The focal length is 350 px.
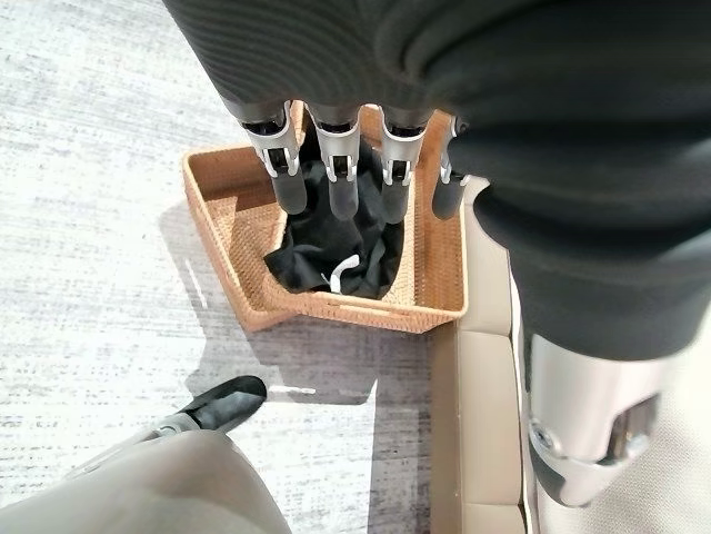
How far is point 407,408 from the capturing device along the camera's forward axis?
26.58 inches

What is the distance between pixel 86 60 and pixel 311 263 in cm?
61.9

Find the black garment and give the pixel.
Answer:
(334, 251)

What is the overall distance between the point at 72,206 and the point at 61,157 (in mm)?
90

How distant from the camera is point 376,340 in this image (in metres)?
0.691

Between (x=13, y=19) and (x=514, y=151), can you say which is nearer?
(x=514, y=151)

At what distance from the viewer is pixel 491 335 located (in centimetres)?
51.4

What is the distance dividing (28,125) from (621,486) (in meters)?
0.969

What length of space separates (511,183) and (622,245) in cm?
2.0

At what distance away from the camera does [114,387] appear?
1.660 ft

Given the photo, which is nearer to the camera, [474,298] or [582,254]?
[582,254]

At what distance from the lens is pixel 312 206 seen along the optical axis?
0.457 m

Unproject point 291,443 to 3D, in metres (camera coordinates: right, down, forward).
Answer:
(-0.117, 0.257, 0.576)

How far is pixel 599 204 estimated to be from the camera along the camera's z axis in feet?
0.172

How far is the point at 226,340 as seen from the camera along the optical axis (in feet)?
1.905

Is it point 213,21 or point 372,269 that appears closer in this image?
point 213,21

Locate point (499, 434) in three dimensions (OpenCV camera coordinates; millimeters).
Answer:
(182, 195, 463)

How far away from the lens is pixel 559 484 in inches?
3.41
